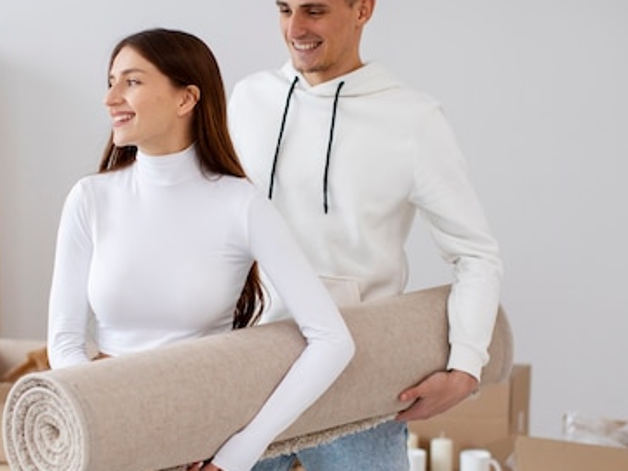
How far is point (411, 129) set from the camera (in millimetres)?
2342

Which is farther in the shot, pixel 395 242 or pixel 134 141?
pixel 395 242

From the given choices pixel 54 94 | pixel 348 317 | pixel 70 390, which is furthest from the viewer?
pixel 54 94

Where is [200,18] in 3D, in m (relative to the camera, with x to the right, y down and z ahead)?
(-0.35, -0.68, 4.37)

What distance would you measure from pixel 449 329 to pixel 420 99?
0.39 m

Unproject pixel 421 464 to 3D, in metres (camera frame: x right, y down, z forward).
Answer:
(0.29, 0.62, 3.75)

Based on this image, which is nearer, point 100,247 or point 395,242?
point 100,247

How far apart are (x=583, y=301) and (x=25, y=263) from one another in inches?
73.6

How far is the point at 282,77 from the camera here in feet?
8.14

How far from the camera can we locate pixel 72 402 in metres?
1.70

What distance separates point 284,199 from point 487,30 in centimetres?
239

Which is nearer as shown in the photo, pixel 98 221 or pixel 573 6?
pixel 98 221

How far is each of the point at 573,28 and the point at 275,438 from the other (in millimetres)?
2955

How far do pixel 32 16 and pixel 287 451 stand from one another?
8.03ft

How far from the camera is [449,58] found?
461 cm

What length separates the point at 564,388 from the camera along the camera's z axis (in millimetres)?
4775

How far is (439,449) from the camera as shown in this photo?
3.84m

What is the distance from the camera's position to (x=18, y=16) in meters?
4.15

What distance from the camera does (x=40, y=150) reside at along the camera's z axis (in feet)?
13.9

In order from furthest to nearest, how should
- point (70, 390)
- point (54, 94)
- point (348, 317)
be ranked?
1. point (54, 94)
2. point (348, 317)
3. point (70, 390)

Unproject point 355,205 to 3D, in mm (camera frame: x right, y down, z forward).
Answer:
(70, -49, 2344)

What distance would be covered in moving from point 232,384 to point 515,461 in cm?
181

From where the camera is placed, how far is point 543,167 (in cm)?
469
